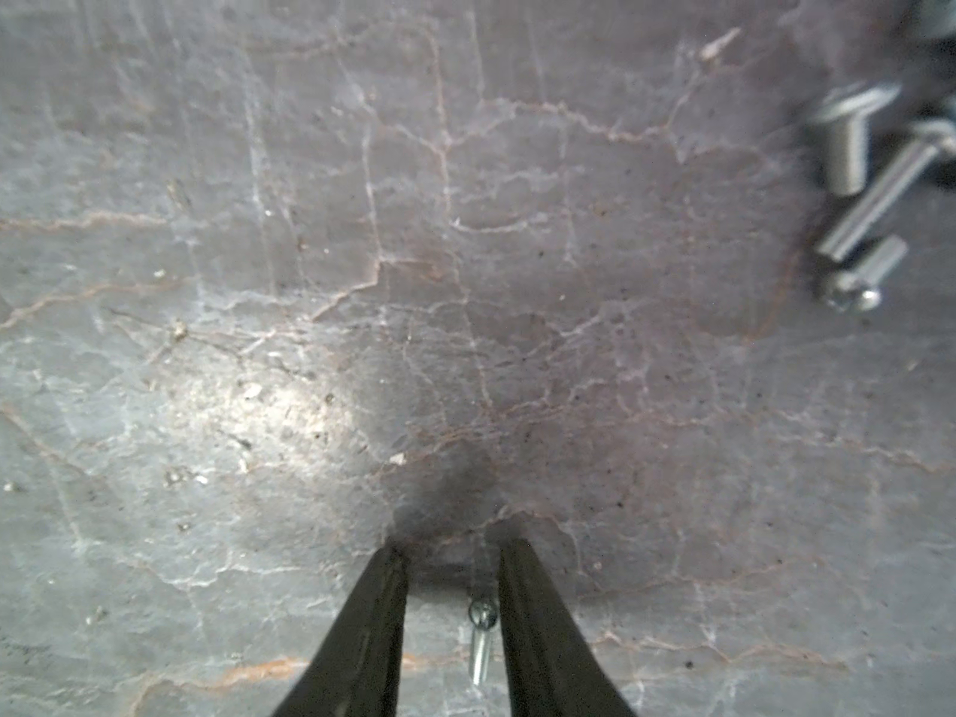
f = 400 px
Is the gripper to the left of the stubby screw at 850,290 in the image?
Answer:
Yes
How much farther forward along the gripper's axis is the stubby screw at 850,290 than the fingertips? (in centimetres) Number only.
Answer:
1.0
How much up-down offset separates the stubby screw at 850,290 from the TCP's approach line in the tool frame? (in centimetres) Number only. Positive means up.
Answer:
6.3
